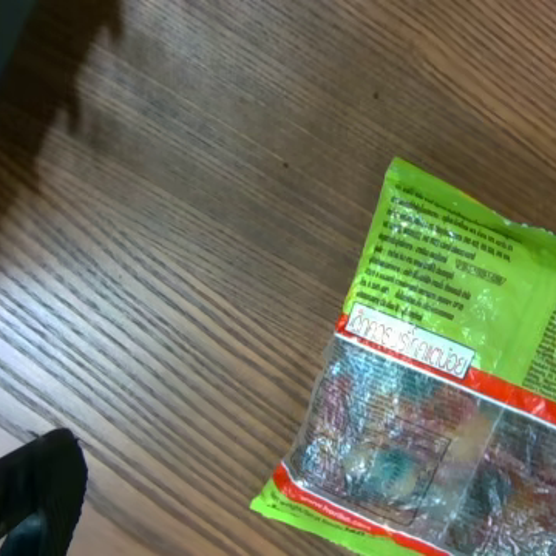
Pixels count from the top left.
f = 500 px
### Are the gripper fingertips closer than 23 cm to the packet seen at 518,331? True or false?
true

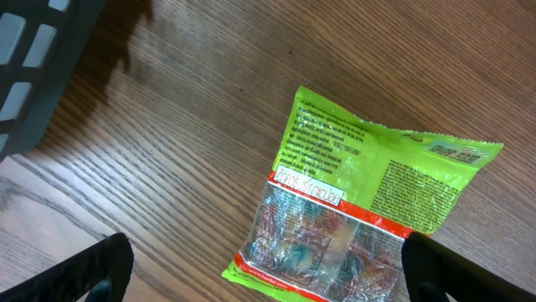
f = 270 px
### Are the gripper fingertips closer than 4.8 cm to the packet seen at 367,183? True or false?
false

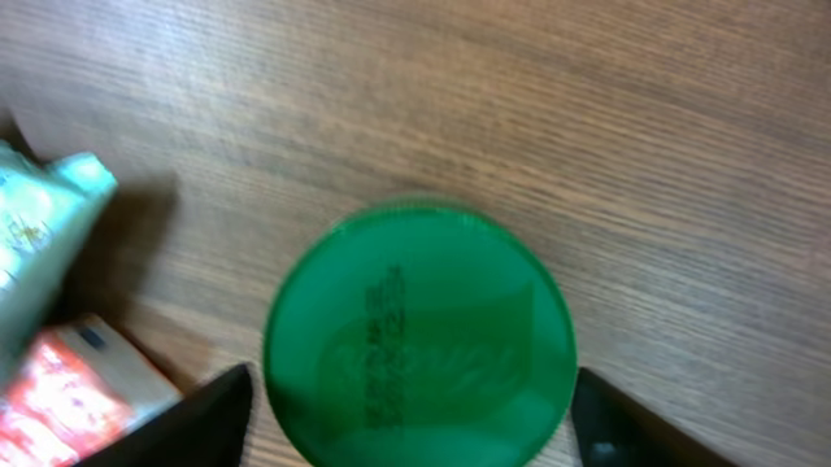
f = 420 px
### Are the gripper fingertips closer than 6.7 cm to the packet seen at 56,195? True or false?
false

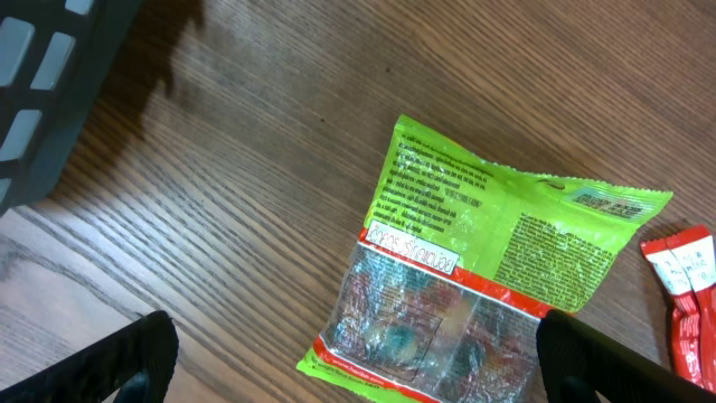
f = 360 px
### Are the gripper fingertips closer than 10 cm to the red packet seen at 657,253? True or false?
false

